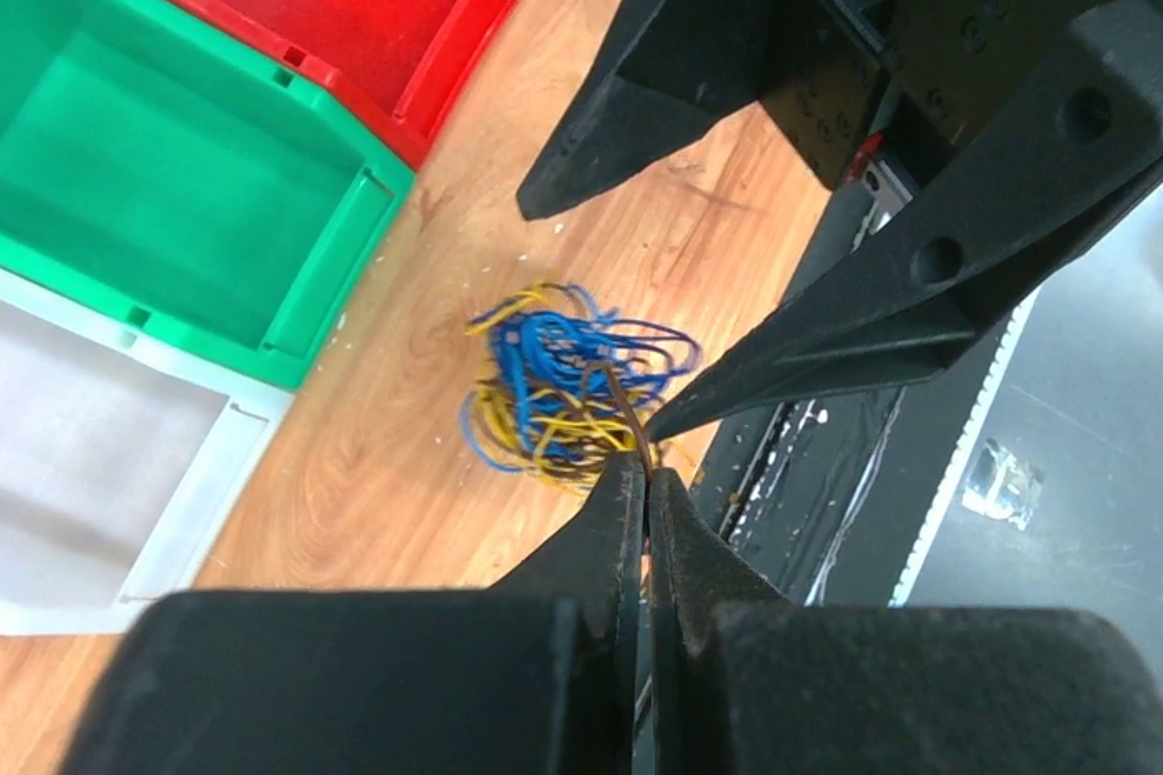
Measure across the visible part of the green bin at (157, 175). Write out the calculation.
Actual size ≈ 12.0 cm
Edges: (70, 297), (198, 20)
Size in the image = sqrt((198 - 70)^2 + (297 - 20)^2) = 305 px
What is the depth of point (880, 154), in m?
0.19
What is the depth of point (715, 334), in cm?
43.1
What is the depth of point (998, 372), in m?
0.49
